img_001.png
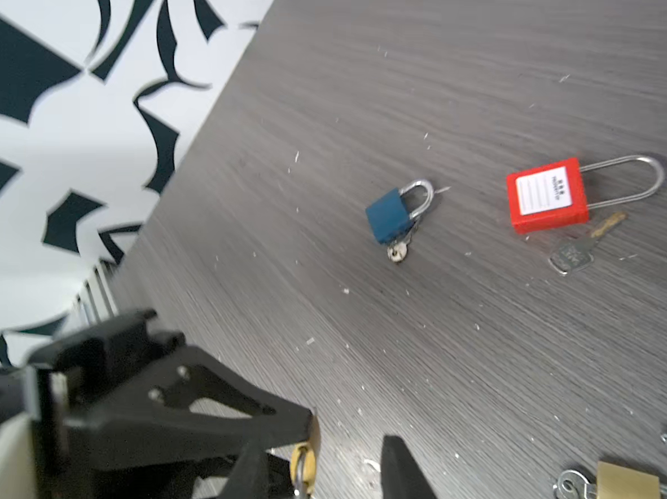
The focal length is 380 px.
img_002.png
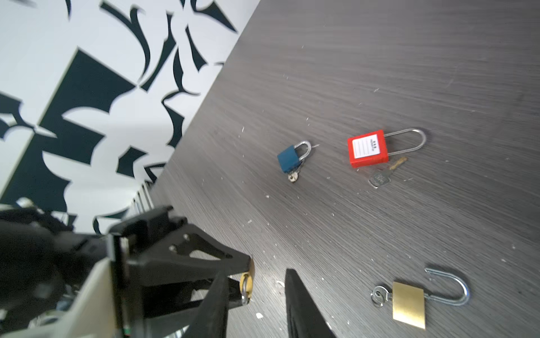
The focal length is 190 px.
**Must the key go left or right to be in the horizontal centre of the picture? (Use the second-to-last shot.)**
Left.

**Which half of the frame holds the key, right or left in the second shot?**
Right.

